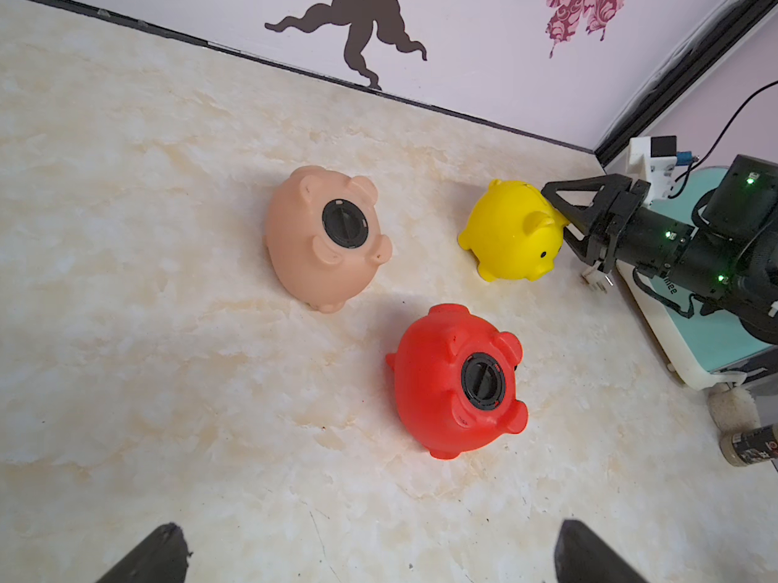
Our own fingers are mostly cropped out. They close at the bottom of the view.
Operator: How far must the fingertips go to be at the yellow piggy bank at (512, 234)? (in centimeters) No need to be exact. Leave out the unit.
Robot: 42
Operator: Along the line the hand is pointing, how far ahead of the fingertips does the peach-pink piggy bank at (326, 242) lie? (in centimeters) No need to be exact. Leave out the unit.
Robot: 26
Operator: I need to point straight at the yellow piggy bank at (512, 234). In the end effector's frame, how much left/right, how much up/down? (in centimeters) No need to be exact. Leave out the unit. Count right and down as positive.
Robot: (16, 5)
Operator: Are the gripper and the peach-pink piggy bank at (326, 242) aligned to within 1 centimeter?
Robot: no
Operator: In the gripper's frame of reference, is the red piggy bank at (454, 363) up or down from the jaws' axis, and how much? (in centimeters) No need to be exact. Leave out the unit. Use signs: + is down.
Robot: 9
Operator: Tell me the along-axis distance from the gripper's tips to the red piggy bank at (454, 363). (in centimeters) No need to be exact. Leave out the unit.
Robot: 21
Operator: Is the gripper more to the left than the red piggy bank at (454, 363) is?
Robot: yes
